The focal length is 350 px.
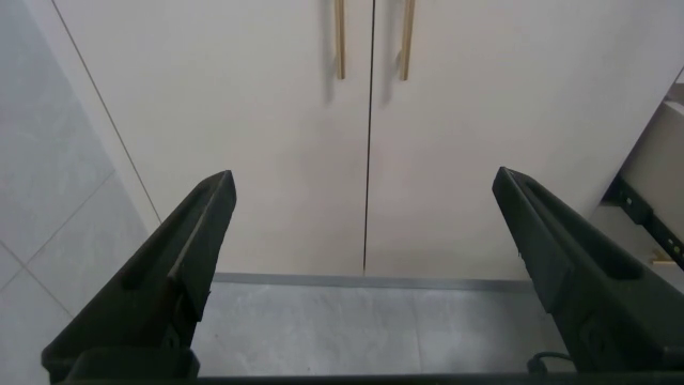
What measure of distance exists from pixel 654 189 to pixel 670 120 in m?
0.098

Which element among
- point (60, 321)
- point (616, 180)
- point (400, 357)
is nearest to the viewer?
point (60, 321)

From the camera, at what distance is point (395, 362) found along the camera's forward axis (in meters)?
0.746

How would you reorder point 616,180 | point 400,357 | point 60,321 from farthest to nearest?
1. point 400,357
2. point 616,180
3. point 60,321

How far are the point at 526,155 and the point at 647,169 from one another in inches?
6.69

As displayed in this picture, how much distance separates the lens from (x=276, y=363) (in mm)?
745

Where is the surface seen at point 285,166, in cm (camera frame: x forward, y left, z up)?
(58.4, 8.8, 5.2)

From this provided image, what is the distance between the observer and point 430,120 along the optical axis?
1.696 feet

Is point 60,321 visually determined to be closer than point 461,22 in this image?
No

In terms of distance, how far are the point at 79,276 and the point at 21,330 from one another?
0.328ft

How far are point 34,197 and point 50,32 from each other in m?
0.217

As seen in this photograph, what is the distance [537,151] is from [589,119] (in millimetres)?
79

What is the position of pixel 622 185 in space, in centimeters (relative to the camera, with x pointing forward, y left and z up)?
(56.5, -46.0, 2.0)

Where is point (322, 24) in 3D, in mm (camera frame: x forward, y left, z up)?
(436, 21, 216)

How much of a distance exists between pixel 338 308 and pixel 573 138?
58.9cm

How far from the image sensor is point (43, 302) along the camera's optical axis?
0.486 m

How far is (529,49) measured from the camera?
44.3 centimetres

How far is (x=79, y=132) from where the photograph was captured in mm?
526

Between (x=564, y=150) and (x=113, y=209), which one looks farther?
(x=113, y=209)

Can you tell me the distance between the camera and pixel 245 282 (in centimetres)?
88.2

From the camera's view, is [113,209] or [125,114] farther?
[113,209]

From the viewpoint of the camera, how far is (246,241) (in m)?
0.711

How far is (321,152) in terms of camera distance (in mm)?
563
